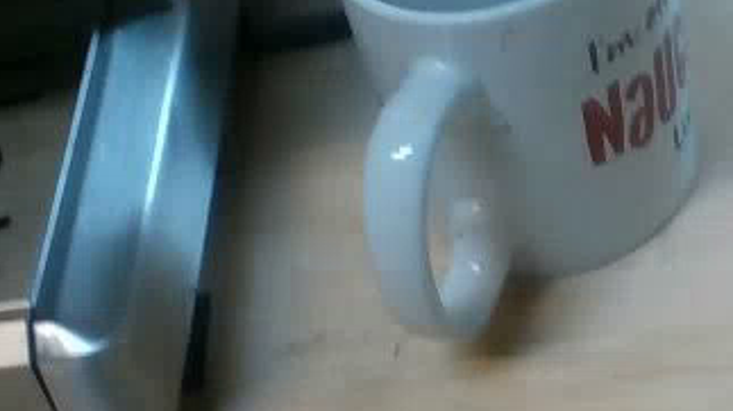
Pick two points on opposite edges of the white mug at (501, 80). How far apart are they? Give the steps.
Real size: about 7.8 cm
Endpoints: (379, 94), (686, 60)
Apparent size = sqrt((686 - 379)^2 + (94 - 60)^2) = 309 px
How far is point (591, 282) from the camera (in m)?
0.377
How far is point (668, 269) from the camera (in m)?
0.373
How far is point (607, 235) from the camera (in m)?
0.370
